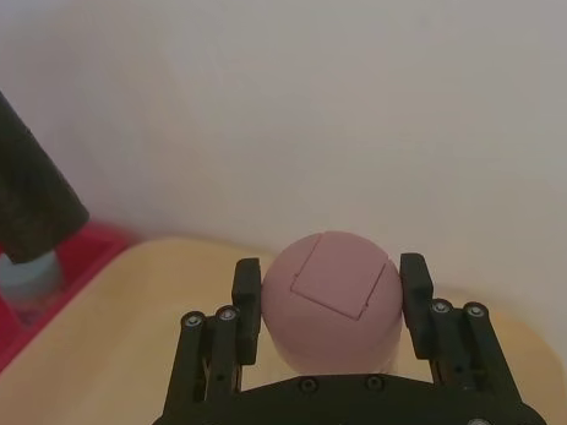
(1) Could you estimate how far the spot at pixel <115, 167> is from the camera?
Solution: 45.3cm.
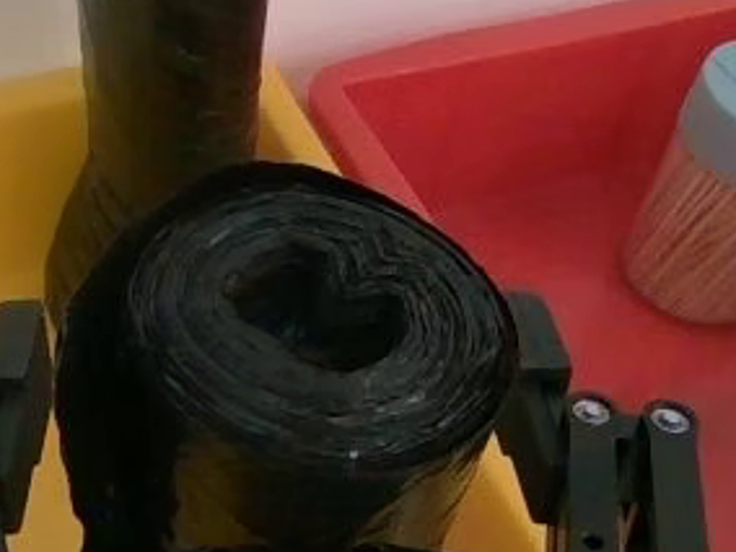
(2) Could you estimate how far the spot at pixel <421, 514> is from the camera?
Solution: 14.1cm.
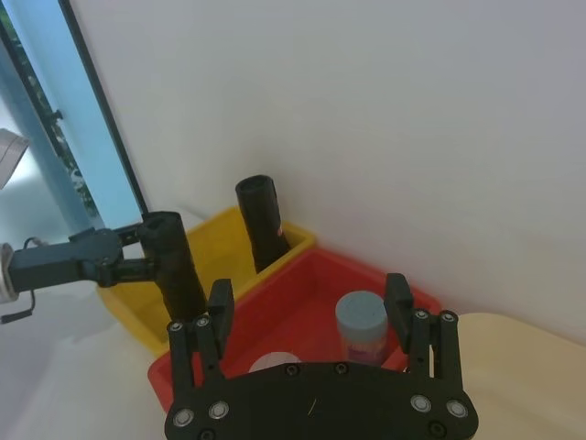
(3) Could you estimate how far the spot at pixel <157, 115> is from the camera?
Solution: 65.1cm.
